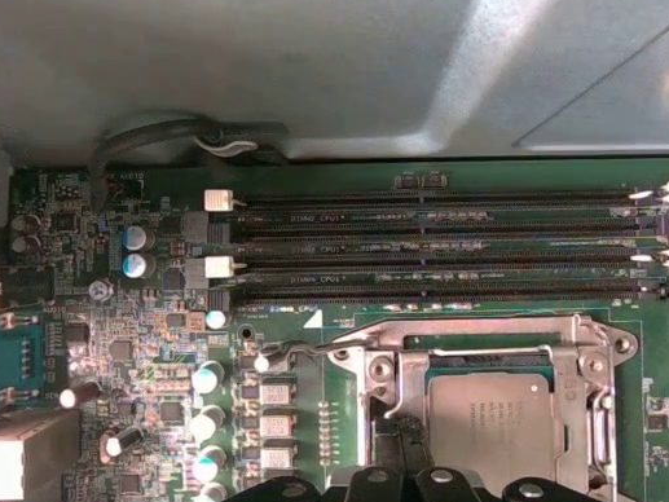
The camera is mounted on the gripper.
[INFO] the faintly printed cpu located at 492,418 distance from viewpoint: 0.161 meters
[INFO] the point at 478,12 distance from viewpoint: 0.076 meters
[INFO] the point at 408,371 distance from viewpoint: 0.163 meters
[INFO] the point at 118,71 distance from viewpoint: 0.101 meters
